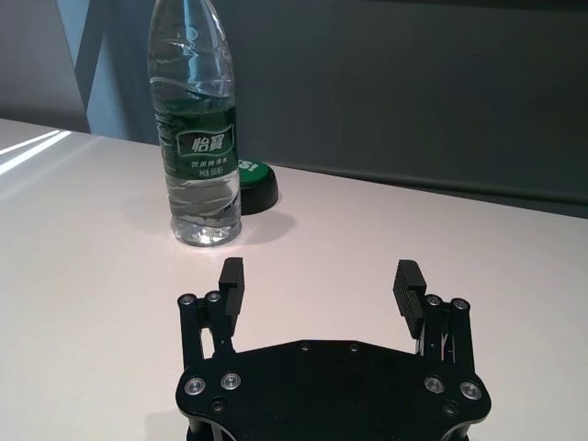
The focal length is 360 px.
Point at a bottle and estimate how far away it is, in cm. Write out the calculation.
Location: (190, 63)
Opposite edges: (157, 124), (234, 120)
Apparent size = √((234 - 157)² + (124 - 120)²) = 77 px
True size ≈ 5.5 cm
Distance from the camera = focal length · true size / apparent size = 360 · 5.5 / 77 = 25.7 cm
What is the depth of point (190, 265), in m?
0.295
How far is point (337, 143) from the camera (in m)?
0.755
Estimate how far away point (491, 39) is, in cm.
61.3
